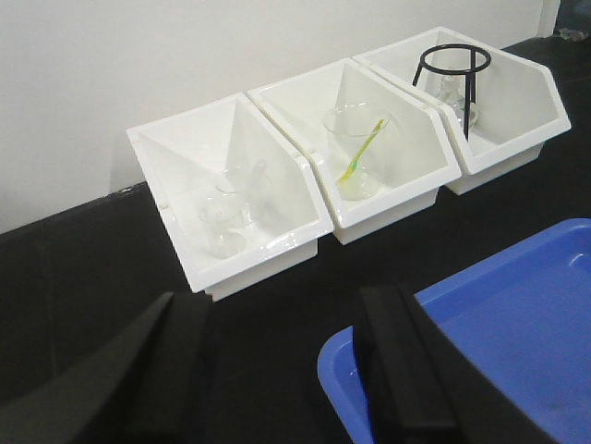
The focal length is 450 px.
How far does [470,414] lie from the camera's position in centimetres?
7.4

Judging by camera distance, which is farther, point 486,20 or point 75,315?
point 486,20

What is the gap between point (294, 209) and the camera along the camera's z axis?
1.612 feet

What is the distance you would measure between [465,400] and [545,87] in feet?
1.847

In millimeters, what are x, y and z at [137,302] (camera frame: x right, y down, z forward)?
(-161, 106, 498)

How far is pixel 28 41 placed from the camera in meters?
0.509

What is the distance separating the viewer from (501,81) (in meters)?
0.590

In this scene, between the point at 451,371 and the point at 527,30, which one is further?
the point at 527,30

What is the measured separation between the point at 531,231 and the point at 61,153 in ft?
1.883

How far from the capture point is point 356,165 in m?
0.573

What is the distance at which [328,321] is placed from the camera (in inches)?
17.55

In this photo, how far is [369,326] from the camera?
0.107 metres

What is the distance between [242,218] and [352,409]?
0.265m

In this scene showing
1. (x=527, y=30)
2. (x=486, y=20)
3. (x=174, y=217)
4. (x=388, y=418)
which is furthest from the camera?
(x=527, y=30)

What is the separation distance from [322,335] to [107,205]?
14.44 inches

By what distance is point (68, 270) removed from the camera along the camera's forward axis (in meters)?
0.549

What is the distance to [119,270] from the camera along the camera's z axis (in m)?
0.537

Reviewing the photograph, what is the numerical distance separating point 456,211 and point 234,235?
0.263 meters

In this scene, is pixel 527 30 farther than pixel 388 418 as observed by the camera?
Yes

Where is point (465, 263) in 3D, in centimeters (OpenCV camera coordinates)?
(18.8, 6.1, 47.7)

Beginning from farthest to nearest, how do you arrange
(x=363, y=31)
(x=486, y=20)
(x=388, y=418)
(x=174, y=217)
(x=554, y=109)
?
(x=486, y=20), (x=363, y=31), (x=554, y=109), (x=174, y=217), (x=388, y=418)

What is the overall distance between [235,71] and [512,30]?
20.99 inches

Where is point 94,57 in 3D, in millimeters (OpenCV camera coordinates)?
(-228, -176, 548)
